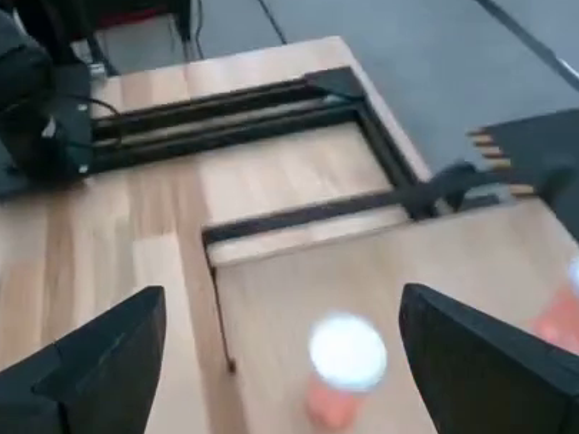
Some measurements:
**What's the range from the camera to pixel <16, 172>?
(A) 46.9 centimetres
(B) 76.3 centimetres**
(A) 46.9 centimetres

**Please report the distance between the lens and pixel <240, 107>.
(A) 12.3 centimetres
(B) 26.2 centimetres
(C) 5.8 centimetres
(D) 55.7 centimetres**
(D) 55.7 centimetres

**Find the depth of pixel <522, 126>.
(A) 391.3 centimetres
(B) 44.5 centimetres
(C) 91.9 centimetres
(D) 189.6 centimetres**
(D) 189.6 centimetres

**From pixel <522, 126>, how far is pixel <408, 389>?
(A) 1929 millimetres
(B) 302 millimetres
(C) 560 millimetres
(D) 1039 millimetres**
(A) 1929 millimetres

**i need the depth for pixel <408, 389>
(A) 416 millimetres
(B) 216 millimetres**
(B) 216 millimetres

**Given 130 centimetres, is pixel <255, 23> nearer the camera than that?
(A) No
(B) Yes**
(A) No

